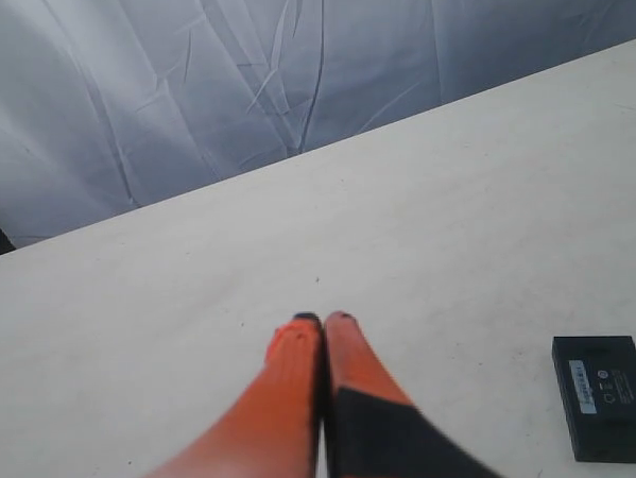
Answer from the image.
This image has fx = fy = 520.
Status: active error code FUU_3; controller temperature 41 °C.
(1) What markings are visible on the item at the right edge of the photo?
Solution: It bears a pale label strip and several small, light-coloured symbols.
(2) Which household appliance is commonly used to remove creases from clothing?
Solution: A clothes iron.
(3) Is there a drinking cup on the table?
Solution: No, there is no drinking cup on the table.
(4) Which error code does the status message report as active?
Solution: The active error code is FUU_3.
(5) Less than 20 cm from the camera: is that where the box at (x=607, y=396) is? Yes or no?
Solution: No
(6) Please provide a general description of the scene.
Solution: The photo shows a pale, mostly bare surface with a black, box-like object at the right edge. Orange and dark gripper fingers extend into view from the bottom, and a greyish-blue, wrinkled sheet hangs in the background.
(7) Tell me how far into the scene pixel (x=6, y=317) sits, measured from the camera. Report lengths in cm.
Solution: Roughly 59.2 cm
